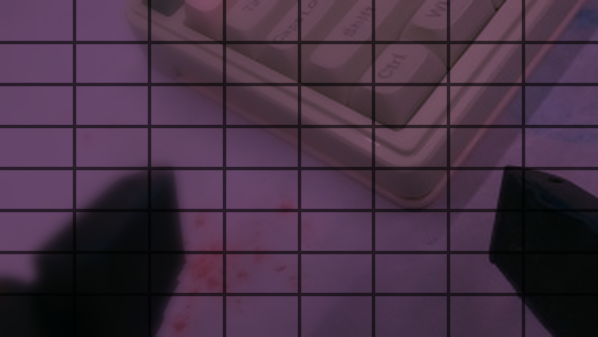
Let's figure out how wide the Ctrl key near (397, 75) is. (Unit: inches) 0.9 inches, roughly.
